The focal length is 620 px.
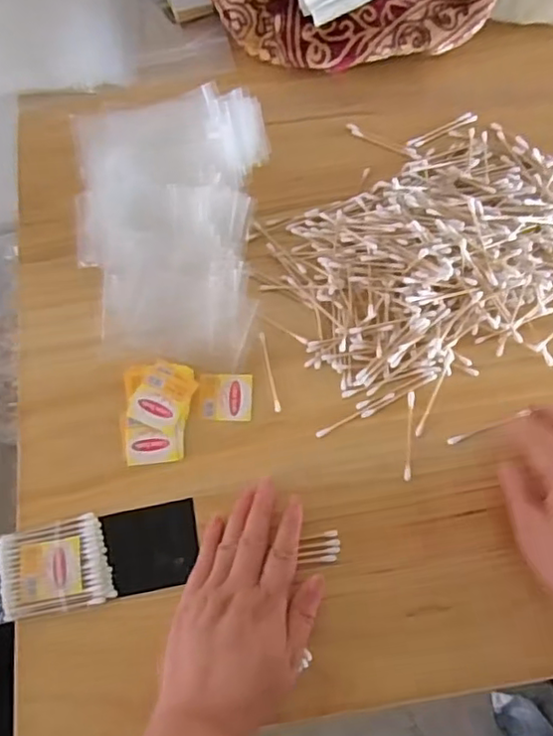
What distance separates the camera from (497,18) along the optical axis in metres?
0.629

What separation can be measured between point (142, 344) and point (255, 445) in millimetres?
129

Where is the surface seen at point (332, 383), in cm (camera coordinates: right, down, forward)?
(4.6, 1.3, 50.9)

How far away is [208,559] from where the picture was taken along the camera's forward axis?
0.443 m

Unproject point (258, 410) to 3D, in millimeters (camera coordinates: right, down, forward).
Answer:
(-15, 35, 503)

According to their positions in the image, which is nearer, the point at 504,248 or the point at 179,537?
the point at 179,537

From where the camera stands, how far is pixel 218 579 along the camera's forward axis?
426 mm

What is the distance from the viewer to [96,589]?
1.440ft

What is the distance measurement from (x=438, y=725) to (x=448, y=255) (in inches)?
27.74

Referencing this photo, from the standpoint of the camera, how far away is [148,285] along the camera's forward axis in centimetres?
52.4

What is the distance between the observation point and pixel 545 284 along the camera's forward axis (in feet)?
1.697

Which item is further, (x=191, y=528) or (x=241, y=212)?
(x=241, y=212)

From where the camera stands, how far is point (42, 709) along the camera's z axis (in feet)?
1.384

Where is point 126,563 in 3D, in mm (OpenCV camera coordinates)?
(-111, 146, 457)

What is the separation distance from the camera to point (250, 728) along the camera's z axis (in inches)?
14.66

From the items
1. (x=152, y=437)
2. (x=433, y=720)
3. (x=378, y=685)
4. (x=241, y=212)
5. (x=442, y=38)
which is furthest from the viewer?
(x=433, y=720)

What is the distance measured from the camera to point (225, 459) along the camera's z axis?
0.488 metres

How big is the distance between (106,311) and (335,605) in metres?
0.297

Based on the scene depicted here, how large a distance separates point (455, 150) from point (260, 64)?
8.63 inches

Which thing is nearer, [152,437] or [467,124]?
[152,437]

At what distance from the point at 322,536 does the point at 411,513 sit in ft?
0.231

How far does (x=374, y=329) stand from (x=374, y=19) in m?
0.315

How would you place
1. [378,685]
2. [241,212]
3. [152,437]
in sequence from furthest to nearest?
[241,212] > [152,437] > [378,685]
